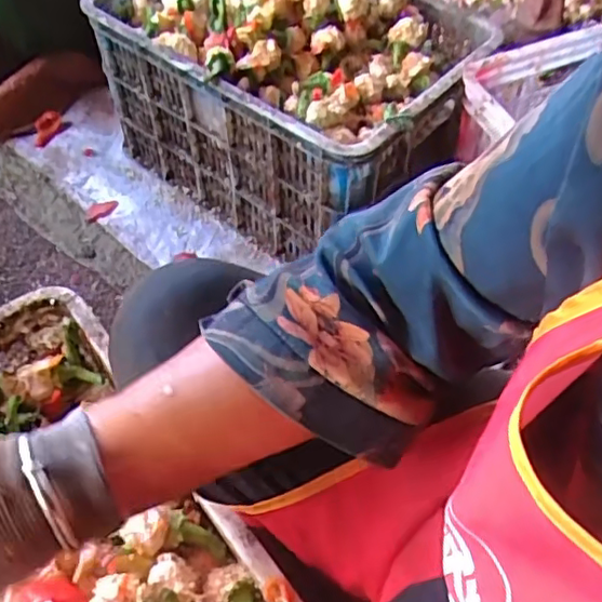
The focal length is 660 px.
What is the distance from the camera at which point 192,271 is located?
0.427 metres

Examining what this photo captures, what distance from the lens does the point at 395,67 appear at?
883 mm

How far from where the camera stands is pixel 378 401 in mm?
360

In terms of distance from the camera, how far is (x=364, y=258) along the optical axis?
1.185 feet

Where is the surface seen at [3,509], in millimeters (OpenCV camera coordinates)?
(-140, 98, 309)

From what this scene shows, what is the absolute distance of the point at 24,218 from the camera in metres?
1.057

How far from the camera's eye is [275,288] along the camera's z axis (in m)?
0.366

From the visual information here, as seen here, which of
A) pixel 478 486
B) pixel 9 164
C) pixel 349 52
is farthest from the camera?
pixel 9 164

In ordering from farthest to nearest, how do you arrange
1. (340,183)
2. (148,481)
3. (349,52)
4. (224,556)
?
(349,52)
(340,183)
(224,556)
(148,481)

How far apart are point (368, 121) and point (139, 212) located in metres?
0.420

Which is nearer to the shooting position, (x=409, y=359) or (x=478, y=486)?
(x=478, y=486)

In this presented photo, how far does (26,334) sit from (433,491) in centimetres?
42.1

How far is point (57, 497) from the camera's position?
31.6 centimetres

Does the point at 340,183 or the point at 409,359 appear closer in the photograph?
the point at 409,359

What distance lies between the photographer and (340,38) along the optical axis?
0.888 m

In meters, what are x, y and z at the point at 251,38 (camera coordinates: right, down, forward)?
(-0.066, -0.350, 0.875)

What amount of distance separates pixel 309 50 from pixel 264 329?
0.638 m

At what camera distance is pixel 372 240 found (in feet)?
1.175

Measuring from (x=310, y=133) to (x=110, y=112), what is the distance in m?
0.590

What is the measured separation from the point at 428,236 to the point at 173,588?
0.318 m

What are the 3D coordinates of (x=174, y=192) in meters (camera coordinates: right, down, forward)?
(-0.212, -0.181, 1.101)

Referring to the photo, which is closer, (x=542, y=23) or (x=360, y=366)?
(x=360, y=366)
